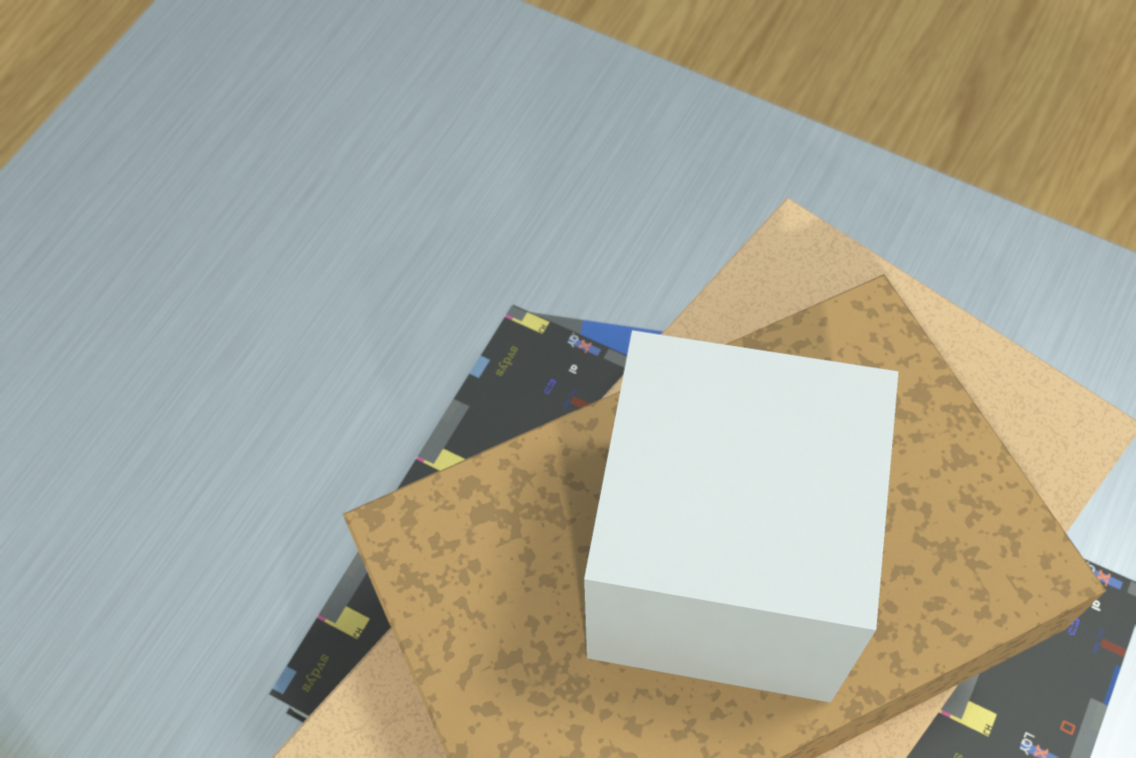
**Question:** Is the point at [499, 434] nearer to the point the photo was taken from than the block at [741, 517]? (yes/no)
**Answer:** No.

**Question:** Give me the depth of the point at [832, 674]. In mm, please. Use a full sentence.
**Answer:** Along the camera's viewing axis, the point at [832, 674] is 262 millimeters out.

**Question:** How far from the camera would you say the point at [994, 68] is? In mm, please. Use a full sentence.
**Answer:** The point at [994, 68] sits 1572 millimeters from the camera.

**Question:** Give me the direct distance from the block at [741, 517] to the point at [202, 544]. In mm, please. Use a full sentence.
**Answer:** Measured point to point, the block at [741, 517] and the point at [202, 544] are 230 millimeters apart.

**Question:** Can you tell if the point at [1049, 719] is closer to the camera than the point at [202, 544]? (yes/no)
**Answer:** Yes.

